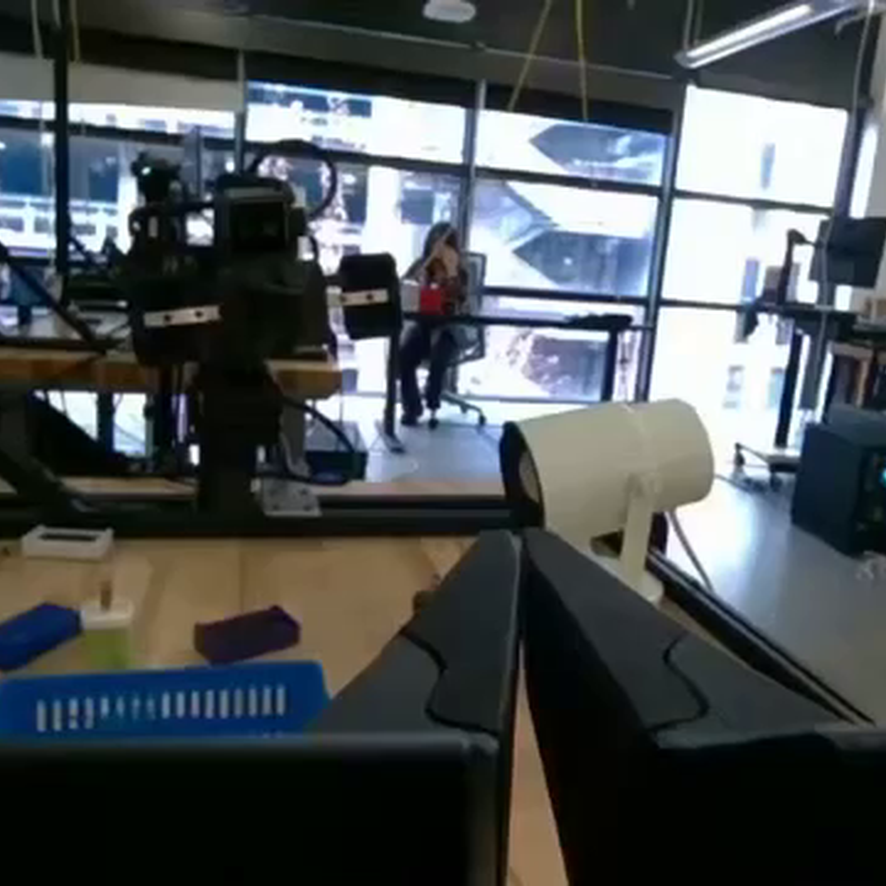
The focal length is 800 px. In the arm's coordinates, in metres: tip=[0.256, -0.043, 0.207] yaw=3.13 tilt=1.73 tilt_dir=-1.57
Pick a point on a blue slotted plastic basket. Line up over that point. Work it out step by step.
Blue slotted plastic basket: pixel (267, 697)
Spot straight below the gripper: below the image
Error right in the image: about -0.099 m
Error up in the image: about 0.271 m
Image right, in the arm's axes = (cos(yaw), sin(yaw)) = (cos(3.13), sin(3.13)) = (-1.000, 0.012)
Image up, in the arm's axes = (-sin(yaw), cos(yaw)) = (-0.012, -1.000)
Move = error right * image right + error up * image up = -0.099 * (-1.000, 0.012) + 0.271 * (-0.012, -1.000) = (0.096, -0.272) m
Goal = tip + move = (0.256, -0.043) + (0.096, -0.272) = (0.352, -0.315) m
Distance to move = sqrt(0.096^2 + (-0.272)^2) = 0.288 m
Lined up to begin with (within 0.02 m)? 0.288 >= 0.02, so no
